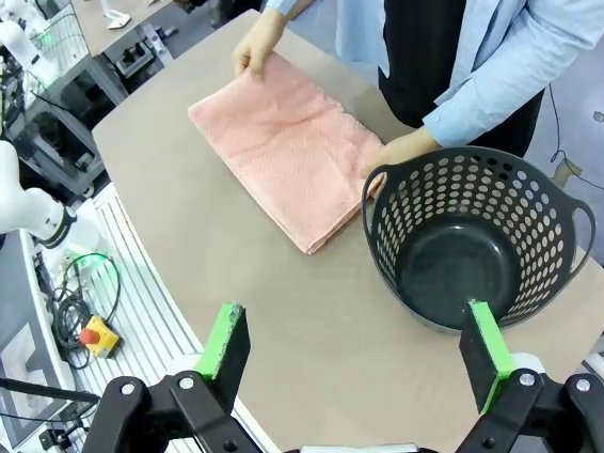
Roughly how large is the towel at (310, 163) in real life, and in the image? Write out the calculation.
Real span ≈ 33.1 cm
Edge pixels: (234, 80), (355, 212)
Apparent span = √((355 - 234)² + (212 - 80)²) = 179 px
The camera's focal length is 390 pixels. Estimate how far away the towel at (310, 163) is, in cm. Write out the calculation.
Depth = focal length · real span / apparent span = 390 · 33.1 / 179 = 72.1 cm
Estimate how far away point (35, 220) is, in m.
0.705
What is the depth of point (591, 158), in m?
1.607
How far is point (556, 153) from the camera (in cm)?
165.7
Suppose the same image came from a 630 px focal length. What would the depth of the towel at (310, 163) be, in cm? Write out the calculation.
Depth = focal length · real span / apparent span = 630 · 33.1 / 179 = 116.5 cm
